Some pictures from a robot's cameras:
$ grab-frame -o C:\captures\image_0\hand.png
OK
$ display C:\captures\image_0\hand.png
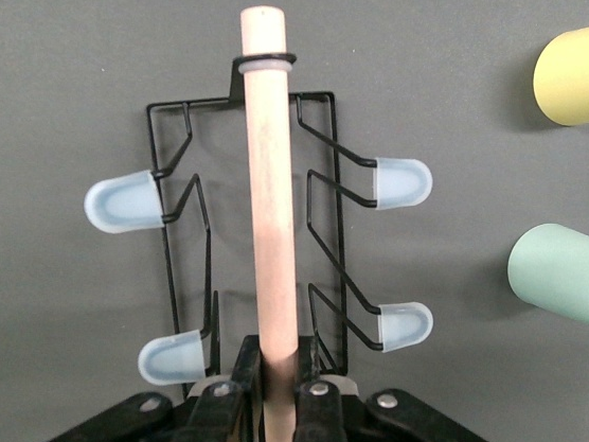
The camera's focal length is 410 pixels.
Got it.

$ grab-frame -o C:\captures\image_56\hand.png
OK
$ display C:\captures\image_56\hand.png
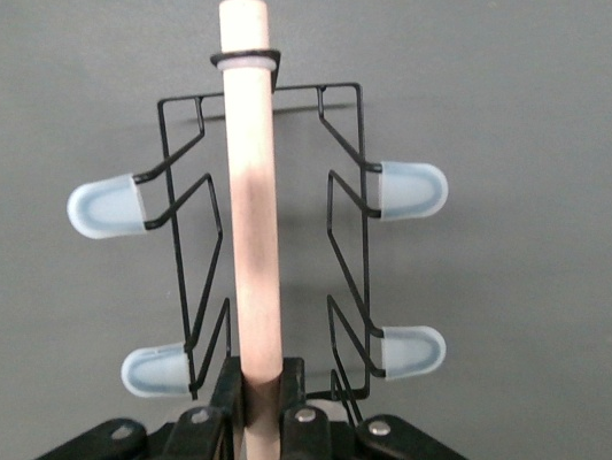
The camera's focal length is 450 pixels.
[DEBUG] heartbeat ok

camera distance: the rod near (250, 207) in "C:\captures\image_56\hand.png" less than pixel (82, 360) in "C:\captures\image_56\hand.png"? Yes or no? yes
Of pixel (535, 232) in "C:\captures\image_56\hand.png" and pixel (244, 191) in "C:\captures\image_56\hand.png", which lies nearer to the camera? Comparing pixel (535, 232) in "C:\captures\image_56\hand.png" and pixel (244, 191) in "C:\captures\image_56\hand.png", the smaller distance from the camera belongs to pixel (244, 191) in "C:\captures\image_56\hand.png".
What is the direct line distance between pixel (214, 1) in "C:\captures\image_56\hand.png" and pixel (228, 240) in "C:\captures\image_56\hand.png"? From pixel (214, 1) in "C:\captures\image_56\hand.png" to pixel (228, 240) in "C:\captures\image_56\hand.png" it is 0.182 meters.
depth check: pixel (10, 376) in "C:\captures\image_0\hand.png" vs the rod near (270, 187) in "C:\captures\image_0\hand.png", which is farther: Between pixel (10, 376) in "C:\captures\image_0\hand.png" and the rod near (270, 187) in "C:\captures\image_0\hand.png", the object deeper in the scene is pixel (10, 376) in "C:\captures\image_0\hand.png".
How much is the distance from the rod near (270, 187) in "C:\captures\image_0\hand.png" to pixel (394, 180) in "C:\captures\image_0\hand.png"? In the real scene, the rod near (270, 187) in "C:\captures\image_0\hand.png" and pixel (394, 180) in "C:\captures\image_0\hand.png" are separated by 0.057 meters, point to point.
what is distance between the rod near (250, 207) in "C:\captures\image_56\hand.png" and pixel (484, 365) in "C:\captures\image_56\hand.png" The direct distance between the rod near (250, 207) in "C:\captures\image_56\hand.png" and pixel (484, 365) in "C:\captures\image_56\hand.png" works out to 0.354 meters.
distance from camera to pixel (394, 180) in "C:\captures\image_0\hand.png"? Pixel (394, 180) in "C:\captures\image_0\hand.png" lies at roughly 0.161 meters from the camera.
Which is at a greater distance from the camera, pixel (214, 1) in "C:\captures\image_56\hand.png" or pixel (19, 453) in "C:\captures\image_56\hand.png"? Comparing how far pixel (214, 1) in "C:\captures\image_56\hand.png" and pixel (19, 453) in "C:\captures\image_56\hand.png" are from the camera, the farther is pixel (19, 453) in "C:\captures\image_56\hand.png".
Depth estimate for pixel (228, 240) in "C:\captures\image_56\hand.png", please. The depth of pixel (228, 240) in "C:\captures\image_56\hand.png" is 0.368 meters.
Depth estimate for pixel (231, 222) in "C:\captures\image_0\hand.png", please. From the look of it, pixel (231, 222) in "C:\captures\image_0\hand.png" is 0.317 meters from the camera.
